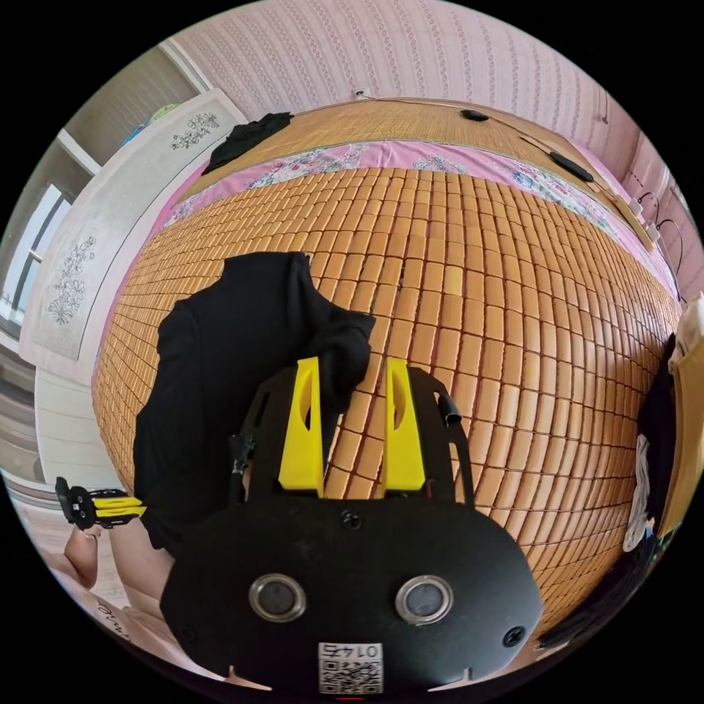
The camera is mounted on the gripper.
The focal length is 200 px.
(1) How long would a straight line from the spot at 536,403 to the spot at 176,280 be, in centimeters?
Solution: 64.9
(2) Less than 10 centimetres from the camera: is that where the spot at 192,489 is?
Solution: no
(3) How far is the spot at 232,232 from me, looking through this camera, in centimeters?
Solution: 33.2
